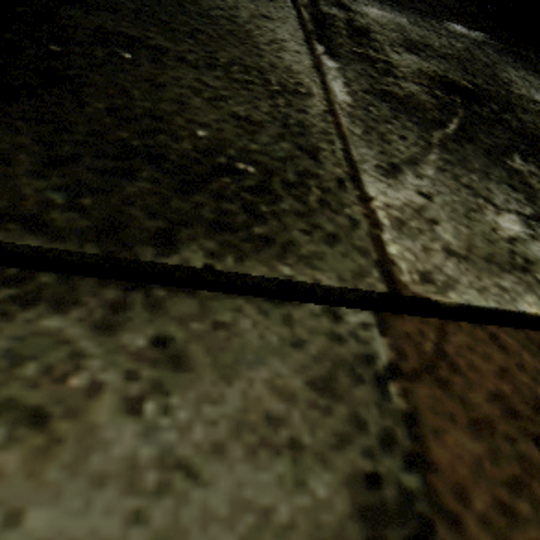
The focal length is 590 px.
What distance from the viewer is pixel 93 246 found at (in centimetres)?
169

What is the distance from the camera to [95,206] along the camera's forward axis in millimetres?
1819

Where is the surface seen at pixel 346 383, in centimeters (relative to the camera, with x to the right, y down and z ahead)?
(20, 28, 156)

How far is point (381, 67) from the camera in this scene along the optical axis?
11.7 ft

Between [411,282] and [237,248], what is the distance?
0.58 metres

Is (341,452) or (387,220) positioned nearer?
(341,452)

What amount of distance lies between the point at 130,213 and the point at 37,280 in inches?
14.1

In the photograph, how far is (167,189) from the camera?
1.97 meters

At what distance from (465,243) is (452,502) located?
3.62 ft

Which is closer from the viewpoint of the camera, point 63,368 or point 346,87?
point 63,368

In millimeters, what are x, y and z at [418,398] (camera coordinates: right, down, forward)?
(397, 330, 1580)

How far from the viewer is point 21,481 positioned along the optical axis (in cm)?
121

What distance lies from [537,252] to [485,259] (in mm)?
327

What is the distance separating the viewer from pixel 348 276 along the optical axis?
6.18 ft

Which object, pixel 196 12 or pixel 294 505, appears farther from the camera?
pixel 196 12

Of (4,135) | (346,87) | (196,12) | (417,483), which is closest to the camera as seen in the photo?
(417,483)

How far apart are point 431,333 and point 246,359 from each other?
23.2 inches

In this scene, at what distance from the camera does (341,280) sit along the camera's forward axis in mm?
1859

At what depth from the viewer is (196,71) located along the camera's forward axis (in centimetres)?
271

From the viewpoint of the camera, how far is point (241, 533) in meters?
1.23

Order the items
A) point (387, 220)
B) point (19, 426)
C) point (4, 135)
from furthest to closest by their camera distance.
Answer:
point (387, 220) > point (4, 135) > point (19, 426)

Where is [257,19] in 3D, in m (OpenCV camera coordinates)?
(-0.08, -1.55, 3.54)

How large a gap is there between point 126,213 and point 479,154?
1.93 metres
